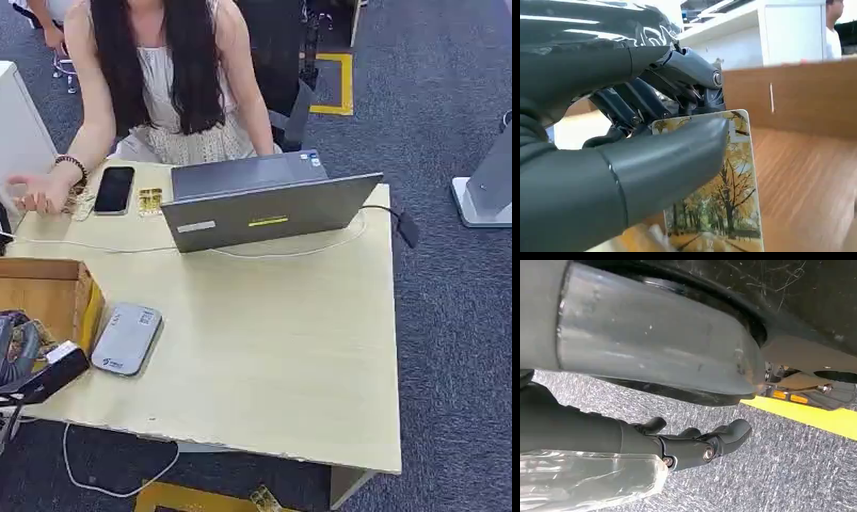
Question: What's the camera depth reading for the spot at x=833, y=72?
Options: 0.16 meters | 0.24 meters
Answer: 0.16 meters

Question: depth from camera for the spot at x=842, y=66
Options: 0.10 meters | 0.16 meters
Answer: 0.16 meters

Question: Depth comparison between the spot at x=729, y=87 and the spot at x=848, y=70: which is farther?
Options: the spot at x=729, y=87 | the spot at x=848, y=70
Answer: the spot at x=729, y=87

